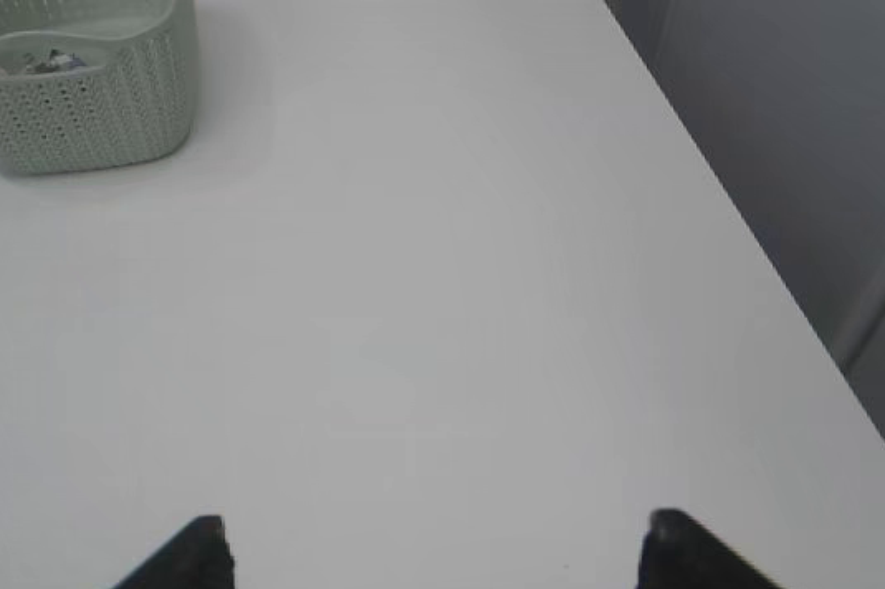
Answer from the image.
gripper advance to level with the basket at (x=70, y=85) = 0.383 m.
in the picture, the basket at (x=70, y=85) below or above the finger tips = Above.
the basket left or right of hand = Left.
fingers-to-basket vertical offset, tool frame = Up by 0.027 m.
